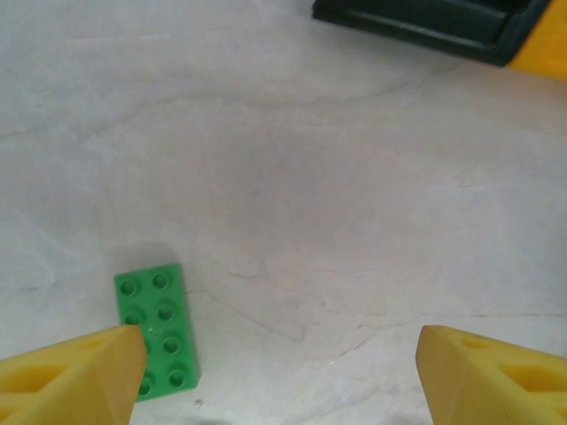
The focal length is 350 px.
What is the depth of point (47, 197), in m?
0.198
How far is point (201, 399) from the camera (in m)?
0.189
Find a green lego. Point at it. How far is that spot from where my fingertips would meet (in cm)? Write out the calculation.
Where the fingertips would meet: at (281, 345), depth ≈ 9.3 cm
Green lego: at (151, 294), depth ≈ 17.6 cm
Ahead = object depth − fingertip depth = 17.6 − 9.3 = 8.3 cm
Right of the fingertips ≈ -6.5 cm
Down from the fingertips ≈ 0.6 cm
Distance = √(ahead² + right² + down²) = √(8.3² + (-6.5)² + 0.6²) = 10.6 cm
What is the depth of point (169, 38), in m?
0.218
